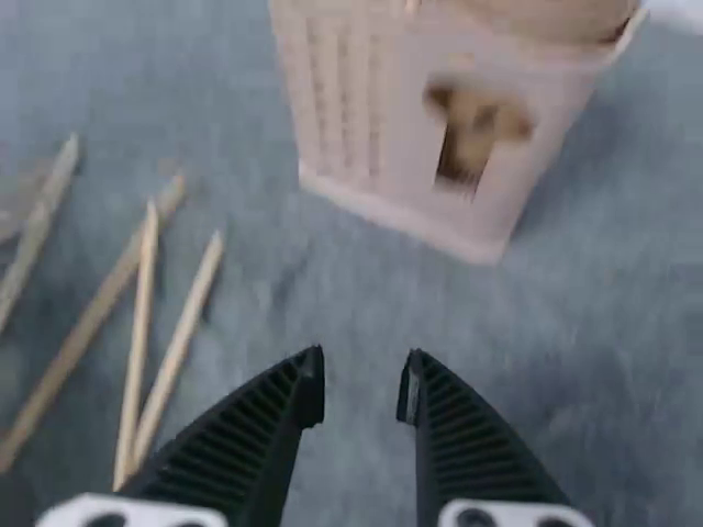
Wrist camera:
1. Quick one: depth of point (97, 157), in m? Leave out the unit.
0.338
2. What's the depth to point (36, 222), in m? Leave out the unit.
0.319
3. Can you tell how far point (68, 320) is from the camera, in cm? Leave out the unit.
29.1
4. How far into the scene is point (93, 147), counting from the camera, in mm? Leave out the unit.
341
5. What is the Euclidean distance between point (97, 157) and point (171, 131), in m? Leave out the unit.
0.052
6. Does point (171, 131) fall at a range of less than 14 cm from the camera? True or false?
False.
